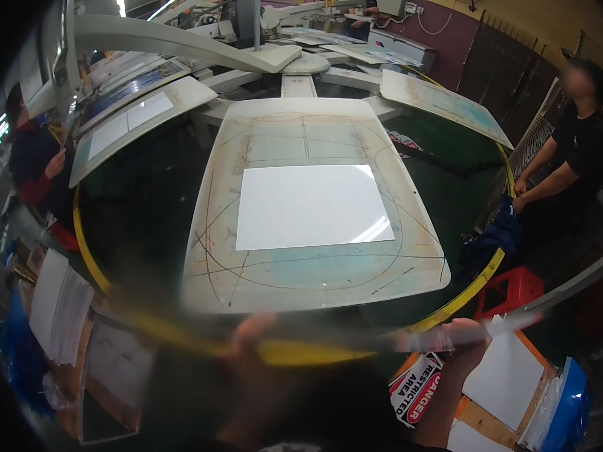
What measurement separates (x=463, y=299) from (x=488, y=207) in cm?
143.3

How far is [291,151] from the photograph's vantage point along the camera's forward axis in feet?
2.201

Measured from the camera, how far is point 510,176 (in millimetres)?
940

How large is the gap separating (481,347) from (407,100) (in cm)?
113.6

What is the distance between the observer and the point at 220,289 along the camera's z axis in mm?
427

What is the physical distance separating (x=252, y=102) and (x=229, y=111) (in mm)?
105

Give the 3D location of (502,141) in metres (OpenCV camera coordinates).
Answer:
(1.115, -0.496, 0.866)

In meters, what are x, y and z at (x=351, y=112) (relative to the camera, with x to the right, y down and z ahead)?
(0.187, -0.449, 0.820)

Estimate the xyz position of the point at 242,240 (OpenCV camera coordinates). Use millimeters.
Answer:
(-129, 31, 493)

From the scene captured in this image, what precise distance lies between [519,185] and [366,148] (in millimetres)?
989

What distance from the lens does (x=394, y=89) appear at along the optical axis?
1024mm

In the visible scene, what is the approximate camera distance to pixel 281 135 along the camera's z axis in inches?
28.14

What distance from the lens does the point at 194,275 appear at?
441 millimetres

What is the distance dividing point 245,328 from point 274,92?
1.513m

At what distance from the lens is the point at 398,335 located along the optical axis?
53.6 cm

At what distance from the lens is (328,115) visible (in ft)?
2.622

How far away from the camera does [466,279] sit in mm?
905
